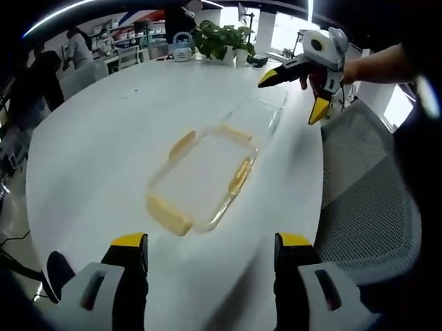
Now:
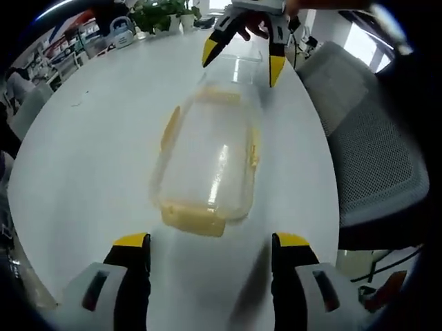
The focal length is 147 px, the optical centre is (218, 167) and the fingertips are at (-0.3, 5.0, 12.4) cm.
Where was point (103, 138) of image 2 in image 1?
[131, 133]
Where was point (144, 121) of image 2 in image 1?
[167, 132]
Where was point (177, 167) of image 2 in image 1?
[175, 176]
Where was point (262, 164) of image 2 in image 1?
[240, 196]
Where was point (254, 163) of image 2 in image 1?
[233, 192]
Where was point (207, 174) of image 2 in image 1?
[194, 189]
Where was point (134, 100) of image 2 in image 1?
[168, 112]
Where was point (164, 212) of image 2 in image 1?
[148, 201]
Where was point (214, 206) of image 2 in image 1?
[188, 213]
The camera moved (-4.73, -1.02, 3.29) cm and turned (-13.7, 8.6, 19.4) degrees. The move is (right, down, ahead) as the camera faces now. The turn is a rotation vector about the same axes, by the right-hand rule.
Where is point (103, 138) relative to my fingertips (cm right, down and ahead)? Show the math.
In image 1: (131, 133)
Lens distortion: too large to triangulate
Depth: about 18.7 cm
Right of the camera: about -19.6 cm
Down from the camera: about -4.8 cm
From the fingertips = (right, down, depth) - fingertips = (-19.6, -4.8, 18.7) - (-0.3, 5.0, 12.4) = (-19.3, -9.8, 6.3) cm
Between the fingers? no
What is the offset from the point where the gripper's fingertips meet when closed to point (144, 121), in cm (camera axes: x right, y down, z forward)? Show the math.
In image 1: (167, 132)
Lens distortion: too large to triangulate
Depth: about 20.2 cm
Right of the camera: about -11.7 cm
Down from the camera: about -7.3 cm
From the fingertips = (right, down, depth) - fingertips = (-11.7, -7.3, 20.2) - (-0.3, 5.0, 12.4) = (-11.4, -12.3, 7.8) cm
Between the fingers? no
